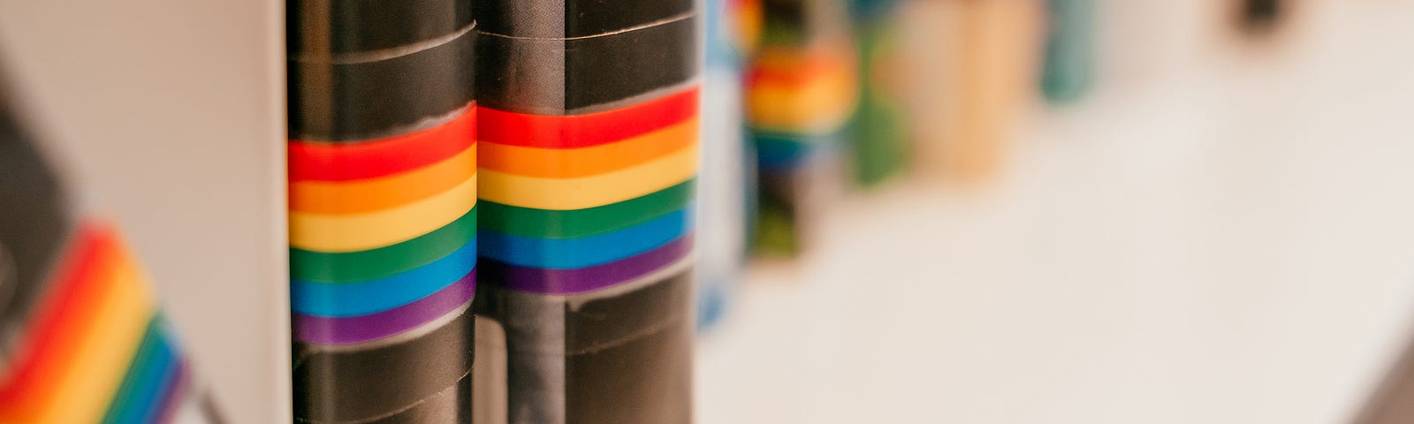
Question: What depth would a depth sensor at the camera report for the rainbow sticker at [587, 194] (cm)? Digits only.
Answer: 27.0

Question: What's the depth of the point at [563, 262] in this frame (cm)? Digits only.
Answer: 27.2

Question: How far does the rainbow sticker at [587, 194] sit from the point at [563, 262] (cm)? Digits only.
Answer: 1.0

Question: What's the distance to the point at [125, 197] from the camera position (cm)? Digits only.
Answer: 23.2

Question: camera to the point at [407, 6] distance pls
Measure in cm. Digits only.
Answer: 24.6

